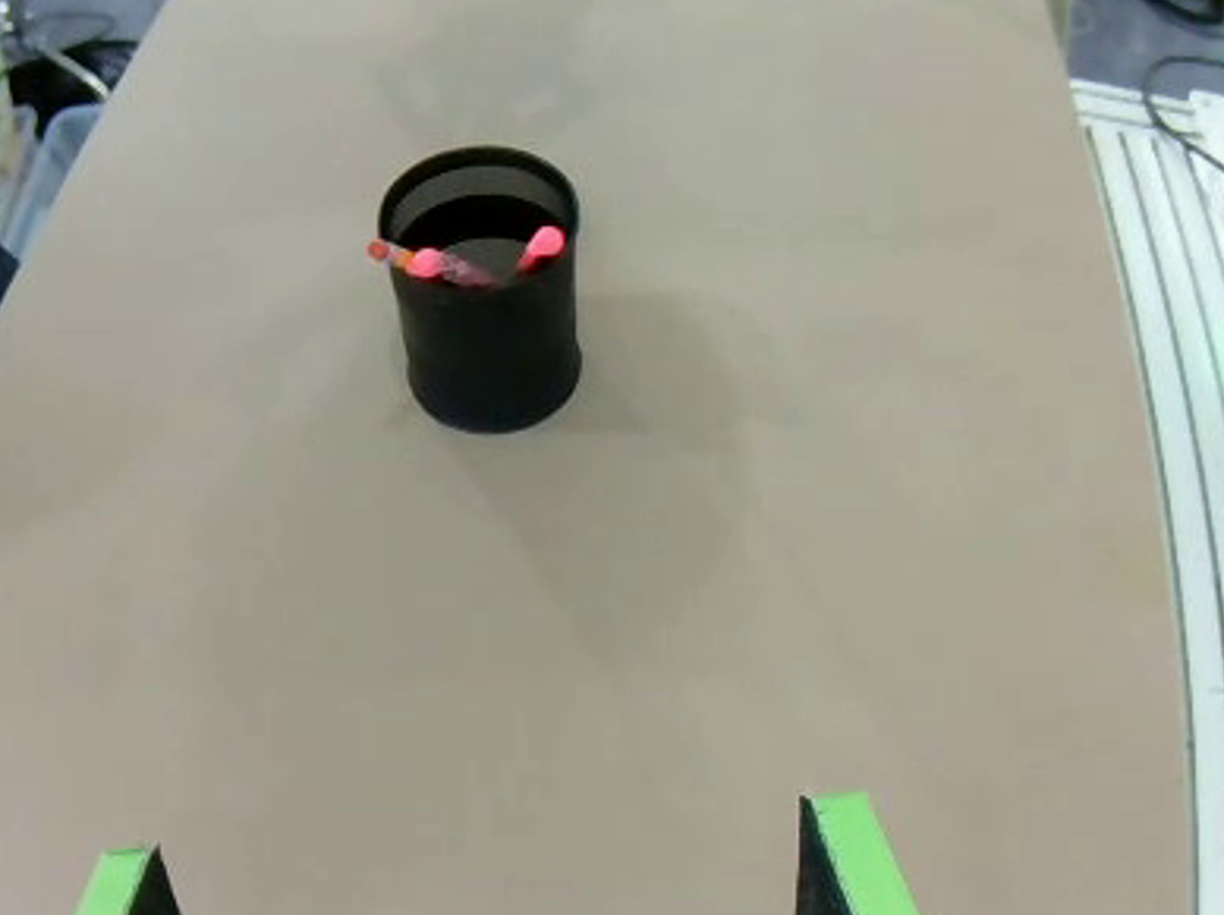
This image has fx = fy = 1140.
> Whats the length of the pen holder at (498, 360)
0.124 meters.
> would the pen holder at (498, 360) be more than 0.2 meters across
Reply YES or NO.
NO.
